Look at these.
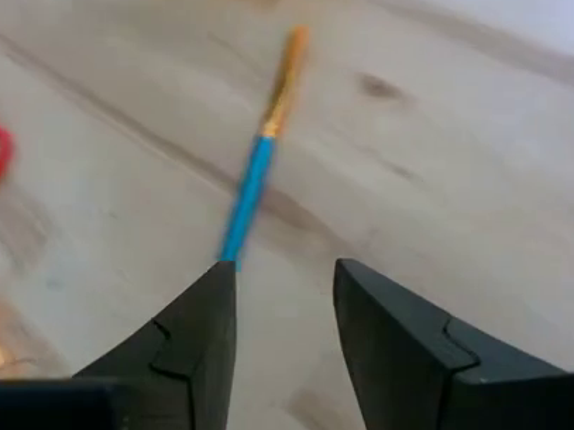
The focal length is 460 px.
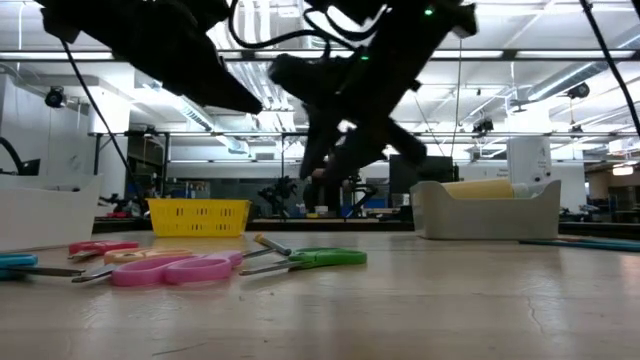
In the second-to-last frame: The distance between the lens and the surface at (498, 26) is 20 cm.
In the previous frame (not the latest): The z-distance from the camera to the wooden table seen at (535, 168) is 18 cm.
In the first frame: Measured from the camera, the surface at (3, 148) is 22 cm away.
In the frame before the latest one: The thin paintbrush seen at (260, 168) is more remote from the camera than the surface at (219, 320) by 12 cm.
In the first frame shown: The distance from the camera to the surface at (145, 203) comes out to 20 cm.
